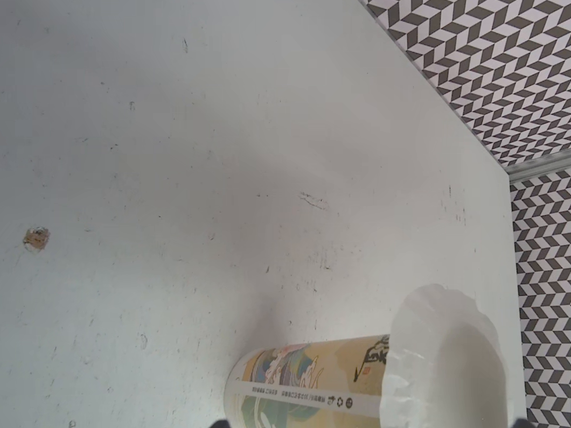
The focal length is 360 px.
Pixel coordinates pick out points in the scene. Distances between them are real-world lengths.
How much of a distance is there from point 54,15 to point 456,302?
28.6 centimetres

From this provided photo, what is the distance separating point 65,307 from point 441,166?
0.554 m

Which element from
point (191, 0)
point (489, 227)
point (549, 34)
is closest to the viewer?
point (191, 0)

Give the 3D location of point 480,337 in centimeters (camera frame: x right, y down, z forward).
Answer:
(9.3, 5.5, 15.9)

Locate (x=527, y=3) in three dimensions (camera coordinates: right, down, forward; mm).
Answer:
(336, -274, 455)

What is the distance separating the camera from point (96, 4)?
10.60 inches

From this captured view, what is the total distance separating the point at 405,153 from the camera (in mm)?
513

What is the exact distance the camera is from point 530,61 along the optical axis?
1.768ft

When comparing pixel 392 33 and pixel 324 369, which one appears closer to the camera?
pixel 324 369

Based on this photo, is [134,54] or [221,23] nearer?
[134,54]

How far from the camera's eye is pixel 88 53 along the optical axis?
26.0 cm

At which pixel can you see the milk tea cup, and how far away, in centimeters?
(312, 415), 18.5 centimeters

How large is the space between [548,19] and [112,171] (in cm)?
58.6

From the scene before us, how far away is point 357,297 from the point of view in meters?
0.389

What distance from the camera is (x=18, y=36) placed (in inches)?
9.35

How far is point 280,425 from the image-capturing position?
0.673ft

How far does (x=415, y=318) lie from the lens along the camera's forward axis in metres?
0.152

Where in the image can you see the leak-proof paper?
(446, 382)

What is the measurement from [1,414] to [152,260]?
3.89 inches
